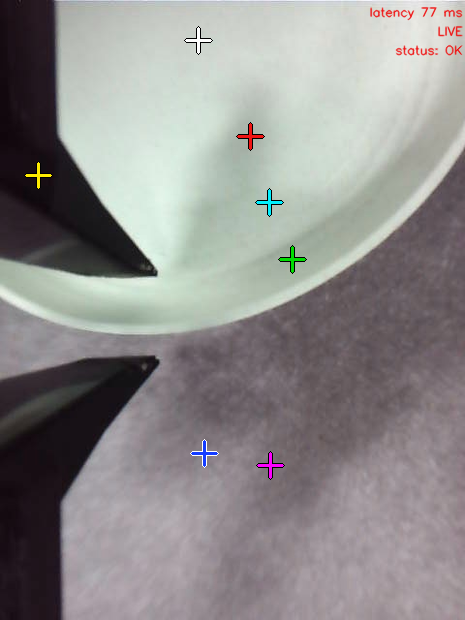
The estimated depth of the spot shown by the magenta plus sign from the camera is 14.4 cm.
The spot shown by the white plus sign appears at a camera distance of 16.9 cm.
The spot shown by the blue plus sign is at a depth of 15.0 cm.
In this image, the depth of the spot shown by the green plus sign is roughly 13.6 cm.
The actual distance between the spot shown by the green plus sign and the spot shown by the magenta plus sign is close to 6.7 cm.
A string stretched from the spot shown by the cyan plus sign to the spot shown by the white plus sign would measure 7.4 cm.
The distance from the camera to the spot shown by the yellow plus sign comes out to 6.0 cm.
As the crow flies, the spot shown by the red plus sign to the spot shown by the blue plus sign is 11.2 cm.
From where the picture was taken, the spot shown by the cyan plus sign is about 15.0 cm away.
